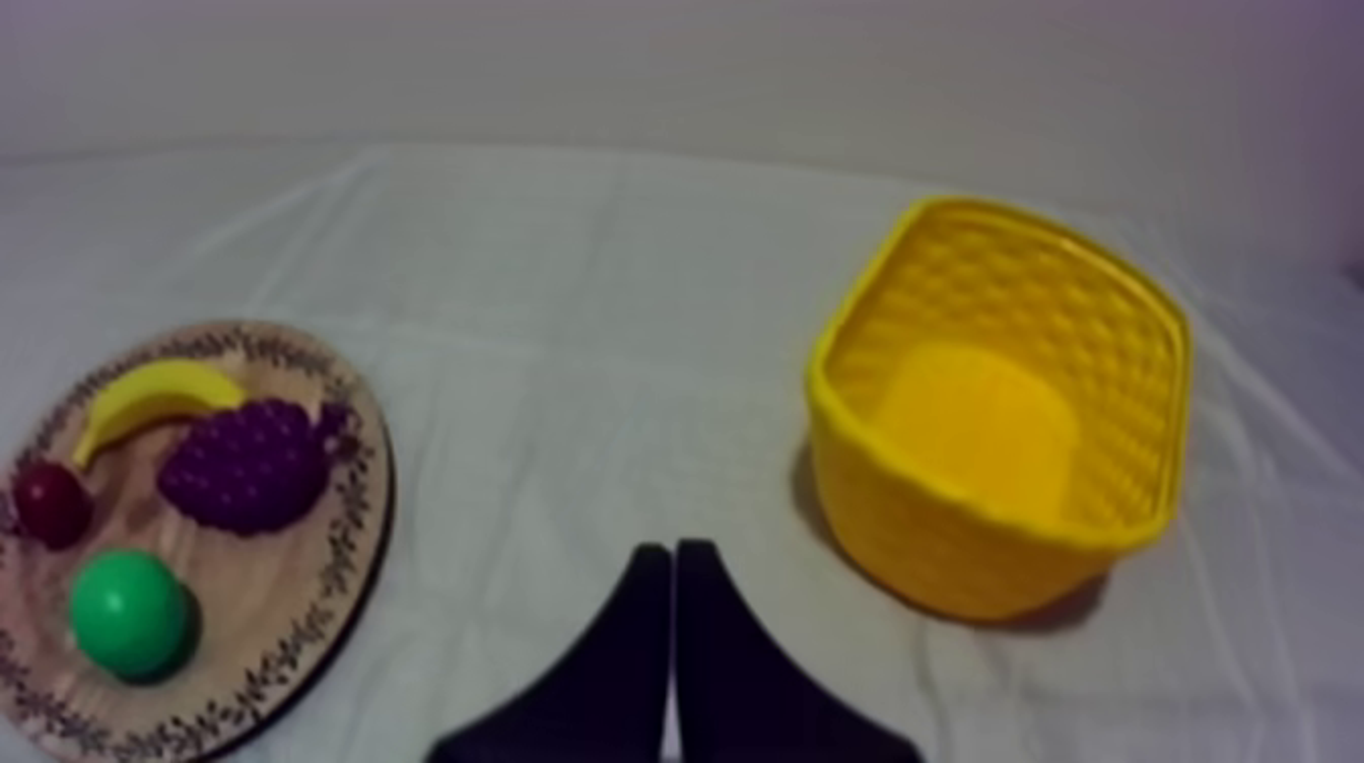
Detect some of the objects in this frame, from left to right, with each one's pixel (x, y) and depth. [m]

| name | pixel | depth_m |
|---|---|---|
| red toy fruit | [51, 504] | 0.335 |
| green ball | [128, 613] | 0.281 |
| yellow toy banana | [147, 394] | 0.392 |
| purple toy grapes | [256, 467] | 0.349 |
| round wooden plate | [275, 607] | 0.339 |
| yellow basket | [999, 402] | 0.460 |

